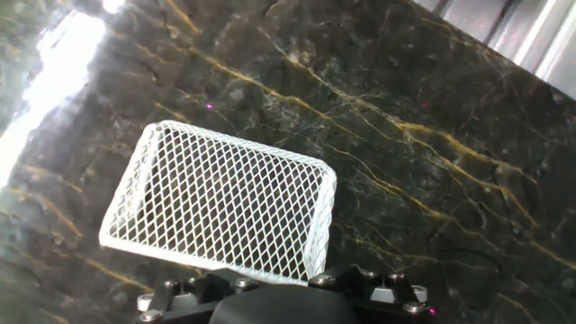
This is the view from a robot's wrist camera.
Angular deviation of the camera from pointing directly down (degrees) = 4
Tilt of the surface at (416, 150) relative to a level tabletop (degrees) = 0
